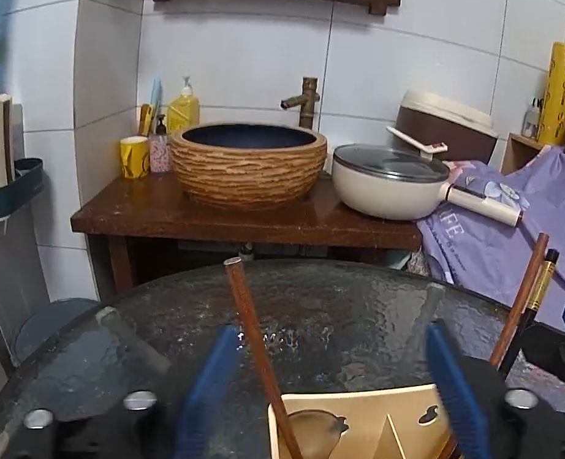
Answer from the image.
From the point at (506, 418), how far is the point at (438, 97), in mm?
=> 1026 millimeters
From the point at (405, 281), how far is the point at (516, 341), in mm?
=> 427 millimeters
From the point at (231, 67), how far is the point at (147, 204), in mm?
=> 516 millimeters
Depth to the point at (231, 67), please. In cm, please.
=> 107.8 centimeters
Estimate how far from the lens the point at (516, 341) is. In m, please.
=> 0.189 meters
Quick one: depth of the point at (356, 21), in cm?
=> 102.0 centimeters
